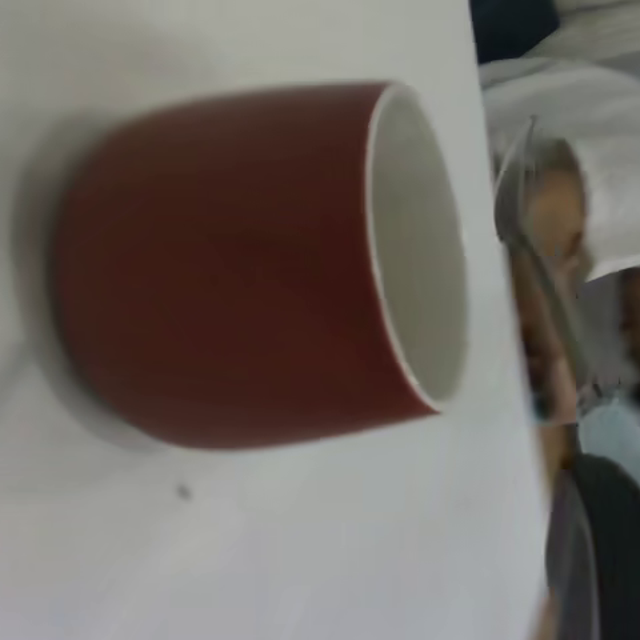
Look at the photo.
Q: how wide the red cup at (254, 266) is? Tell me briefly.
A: The span of the red cup at (254, 266) from edge to edge is 0.110 m.
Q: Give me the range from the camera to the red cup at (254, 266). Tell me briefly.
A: The red cup at (254, 266) sits 0.171 m from the camera.
